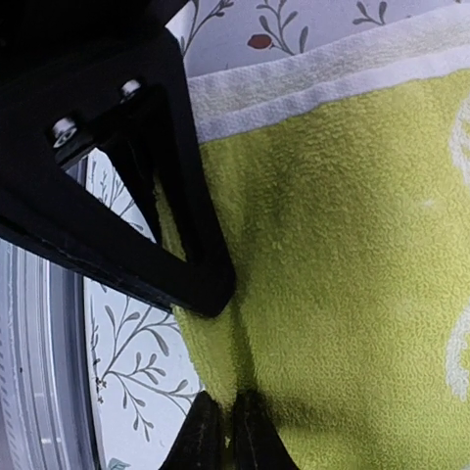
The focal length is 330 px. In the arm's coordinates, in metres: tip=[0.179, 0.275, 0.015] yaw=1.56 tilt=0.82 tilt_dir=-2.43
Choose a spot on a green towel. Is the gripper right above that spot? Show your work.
Green towel: pixel (371, 190)
Spot straight below the gripper: (226, 403)
Offset right in the picture: about 0.045 m
Offset up in the picture: about 0.058 m
Picture right, in the arm's axes = (cos(yaw), sin(yaw)) = (cos(1.56), sin(1.56)) = (0.011, 1.000)
Picture up, in the arm's axes = (-sin(yaw), cos(yaw)) = (-1.000, 0.011)
Move = offset right * picture right + offset up * picture up = 0.045 * (0.011, 1.000) + 0.058 * (-1.000, 0.011) = (-0.058, 0.046) m
Goal = tip + move = (0.179, 0.275) + (-0.058, 0.046) = (0.121, 0.321) m
Length of the move = sqrt((-0.058)^2 + 0.046^2) = 0.074 m
Lined up (within 0.02 m)? 0.074 >= 0.02, so no
